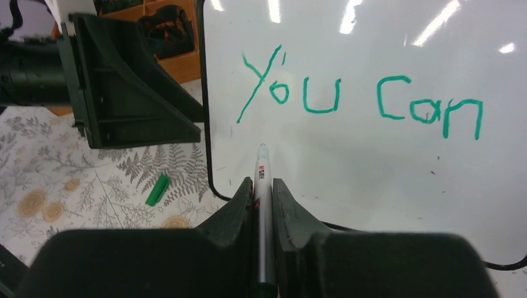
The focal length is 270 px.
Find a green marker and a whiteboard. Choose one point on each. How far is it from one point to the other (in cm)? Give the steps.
Green marker: pixel (163, 181), depth ≈ 34.1 cm
Whiteboard: pixel (378, 84), depth ≈ 20.3 cm
Offset across the image ≈ 23.3 cm
Depth offset = 34.1 − 20.3 = 13.8 cm
Total distance = √(offset across the image² + depth offset²) = √(23.3² + 13.8²) = 27.1 cm
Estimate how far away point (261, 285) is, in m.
0.080
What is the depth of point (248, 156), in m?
0.271
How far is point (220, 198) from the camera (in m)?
0.307
